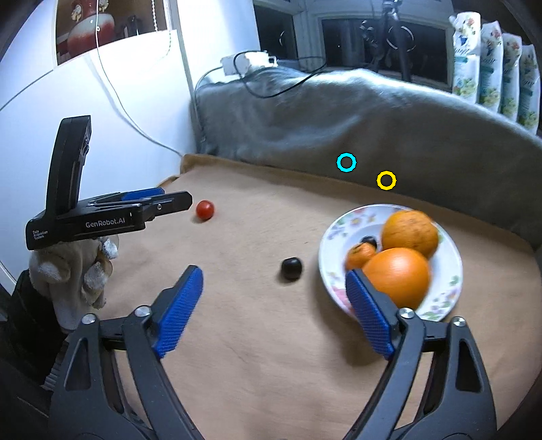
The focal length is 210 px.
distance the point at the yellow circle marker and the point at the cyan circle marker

7.1 cm.

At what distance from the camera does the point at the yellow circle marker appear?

28.6 cm.

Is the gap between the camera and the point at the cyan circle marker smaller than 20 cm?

No.

